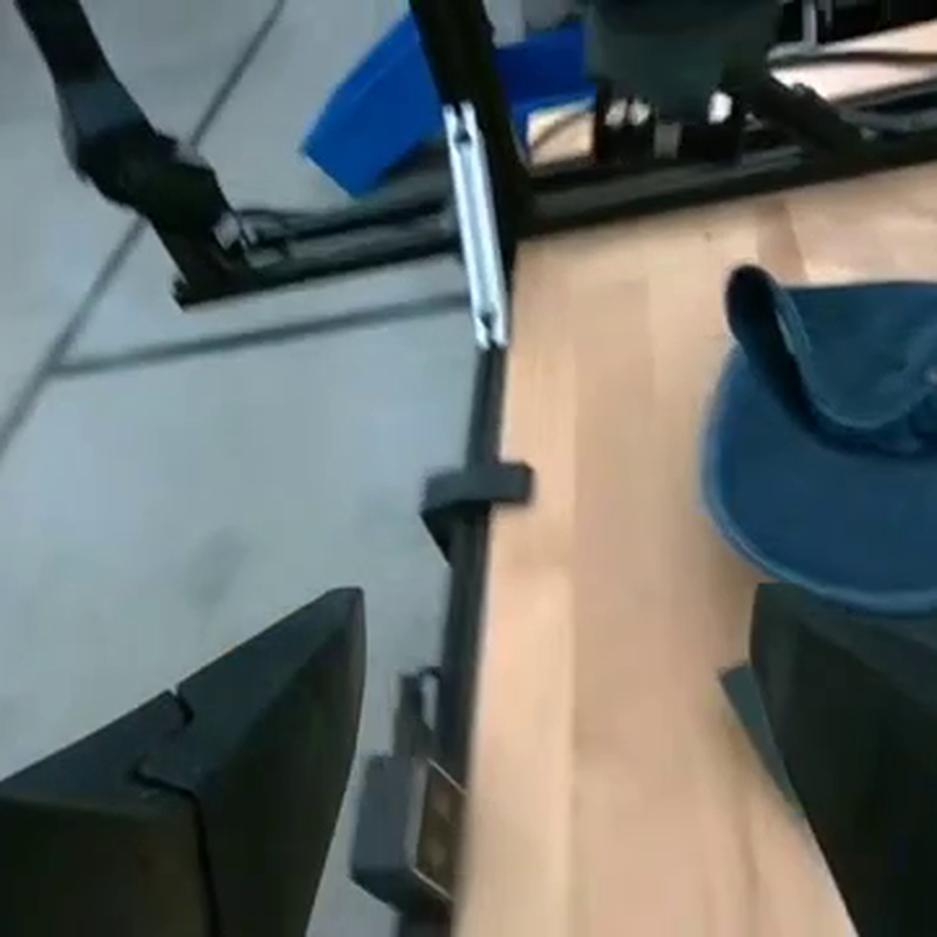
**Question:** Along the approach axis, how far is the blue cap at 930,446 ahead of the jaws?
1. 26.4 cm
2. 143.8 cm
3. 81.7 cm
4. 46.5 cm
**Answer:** 1. 26.4 cm

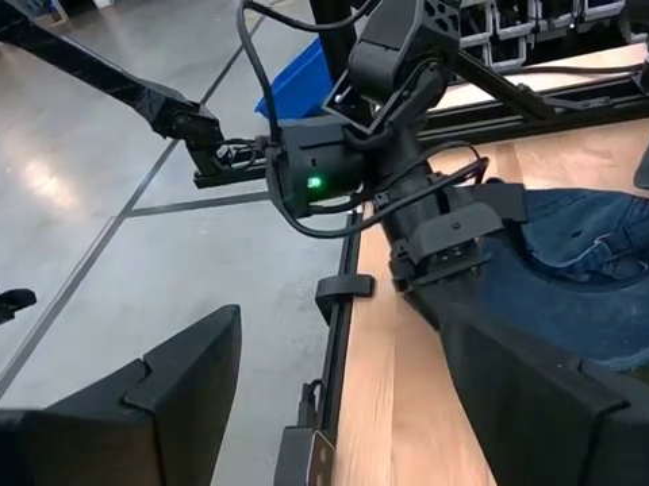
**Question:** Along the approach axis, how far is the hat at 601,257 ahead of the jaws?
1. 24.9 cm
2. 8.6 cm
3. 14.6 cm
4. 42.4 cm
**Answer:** 1. 24.9 cm

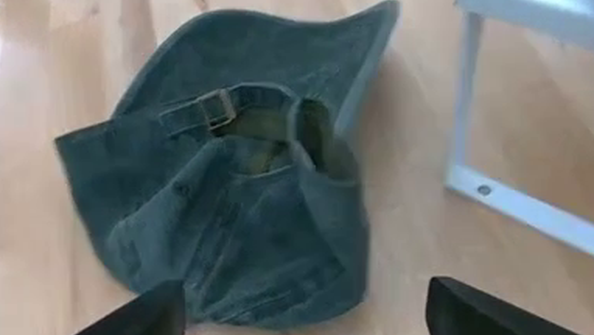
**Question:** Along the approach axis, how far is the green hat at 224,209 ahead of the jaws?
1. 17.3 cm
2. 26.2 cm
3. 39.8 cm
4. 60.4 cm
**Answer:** 1. 17.3 cm

